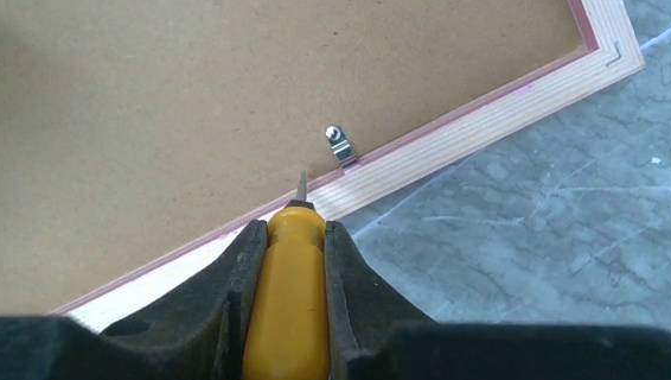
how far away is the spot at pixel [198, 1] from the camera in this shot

20.0 centimeters

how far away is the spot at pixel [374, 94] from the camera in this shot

21.3 centimeters

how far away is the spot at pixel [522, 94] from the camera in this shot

20.8 centimeters

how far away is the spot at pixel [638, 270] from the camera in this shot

25.0 centimeters

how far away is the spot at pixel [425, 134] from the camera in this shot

21.1 centimeters

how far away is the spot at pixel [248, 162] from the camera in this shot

21.5 centimeters

